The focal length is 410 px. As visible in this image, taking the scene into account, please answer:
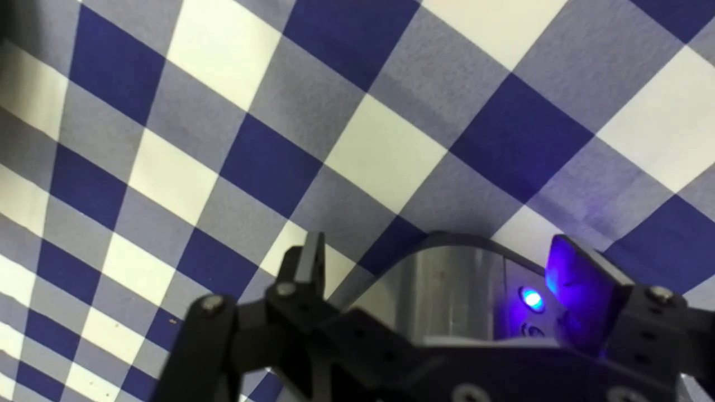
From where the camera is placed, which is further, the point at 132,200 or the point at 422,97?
the point at 132,200

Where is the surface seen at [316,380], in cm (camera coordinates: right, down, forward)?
(-1.0, 4.3, 9.9)

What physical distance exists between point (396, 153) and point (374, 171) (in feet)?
0.048

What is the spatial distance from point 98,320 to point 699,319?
0.352 meters

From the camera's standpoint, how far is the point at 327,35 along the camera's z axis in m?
0.174

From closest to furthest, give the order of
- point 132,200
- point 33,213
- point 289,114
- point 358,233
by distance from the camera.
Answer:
point 289,114 < point 358,233 < point 132,200 < point 33,213

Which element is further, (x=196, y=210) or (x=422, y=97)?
(x=196, y=210)

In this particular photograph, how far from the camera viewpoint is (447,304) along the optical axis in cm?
16.3

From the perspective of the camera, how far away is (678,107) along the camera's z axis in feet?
0.521

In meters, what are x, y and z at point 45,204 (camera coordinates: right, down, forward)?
(-0.197, 0.001, 0.258)

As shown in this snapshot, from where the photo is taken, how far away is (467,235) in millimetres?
203

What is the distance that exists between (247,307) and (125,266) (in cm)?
19.9

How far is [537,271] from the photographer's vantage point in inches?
7.93

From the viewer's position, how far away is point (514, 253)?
0.201 metres

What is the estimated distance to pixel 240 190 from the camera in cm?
22.2

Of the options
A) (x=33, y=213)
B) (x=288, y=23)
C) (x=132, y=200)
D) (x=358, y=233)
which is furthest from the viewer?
(x=33, y=213)

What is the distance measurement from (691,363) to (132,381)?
373 millimetres

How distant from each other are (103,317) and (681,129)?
36.5 cm

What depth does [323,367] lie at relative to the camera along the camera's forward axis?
9.5 centimetres

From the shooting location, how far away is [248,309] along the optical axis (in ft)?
0.377

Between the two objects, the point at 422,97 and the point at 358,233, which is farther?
the point at 358,233

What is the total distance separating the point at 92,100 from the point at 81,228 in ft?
0.306

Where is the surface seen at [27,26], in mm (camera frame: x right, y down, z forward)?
(-162, -87, 201)
